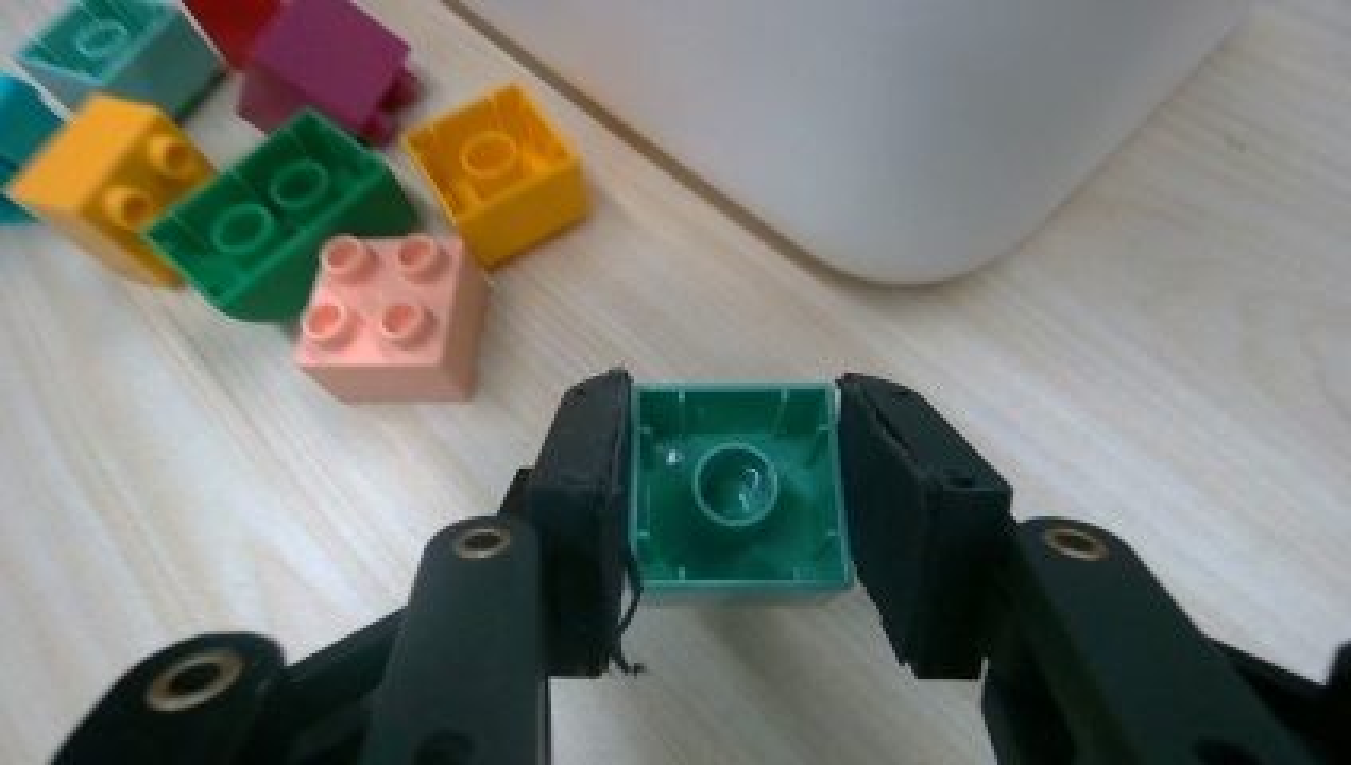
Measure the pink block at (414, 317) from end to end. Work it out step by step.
Physical size ≈ 3.6 cm
Edge pixels: (304, 317), (482, 317)
Size in pixels = 482 - 304 = 178 px
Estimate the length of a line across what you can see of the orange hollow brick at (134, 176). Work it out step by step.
Physical size ≈ 3.7 cm
Edge pixels: (83, 250), (173, 122)
Size in pixels = √((173 - 83)² + (250 - 122)²) = 156 px
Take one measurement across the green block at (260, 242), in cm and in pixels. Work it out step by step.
Physical size ≈ 4.8 cm
Edge pixels: (198, 289), (374, 157)
Size in pixels = √((374 - 198)² + (289 - 157)²) = 220 px
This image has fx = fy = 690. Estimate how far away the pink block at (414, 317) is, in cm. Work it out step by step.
Depth = focal length × physical size / size in pixels = 690 × 3.6 / 178 = 14.0 cm
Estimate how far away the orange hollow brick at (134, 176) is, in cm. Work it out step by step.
Depth = focal length × physical size / size in pixels = 690 × 3.7 / 156 = 16.4 cm
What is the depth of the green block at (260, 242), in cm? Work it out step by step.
Depth = focal length × physical size / size in pixels = 690 × 4.8 / 220 = 15.1 cm
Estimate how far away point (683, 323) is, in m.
0.162
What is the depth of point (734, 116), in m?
0.137
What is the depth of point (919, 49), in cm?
10.2
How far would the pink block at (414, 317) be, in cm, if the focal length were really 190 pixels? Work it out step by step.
Depth = focal length × physical size / size in pixels = 190 × 3.6 / 178 = 3.8 cm
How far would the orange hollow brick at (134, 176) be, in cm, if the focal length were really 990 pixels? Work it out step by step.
Depth = focal length × physical size / size in pixels = 990 × 3.7 / 156 = 23.5 cm
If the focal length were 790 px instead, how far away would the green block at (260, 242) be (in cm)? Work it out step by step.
Depth = focal length × physical size / size in pixels = 790 × 4.8 / 220 = 17.2 cm
